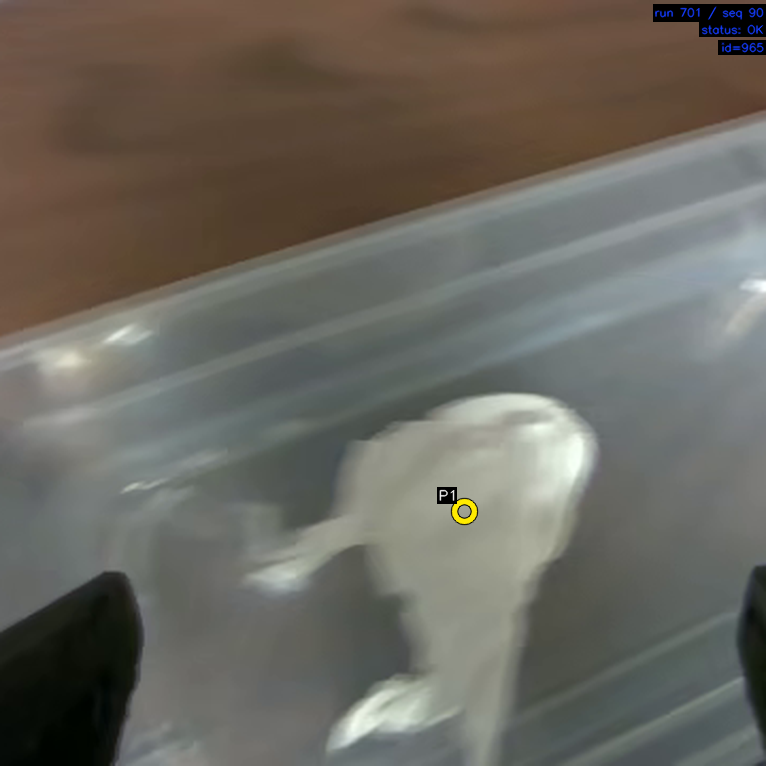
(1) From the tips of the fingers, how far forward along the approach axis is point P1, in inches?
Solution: 4.7
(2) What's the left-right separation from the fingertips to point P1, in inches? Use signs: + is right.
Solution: +0.5
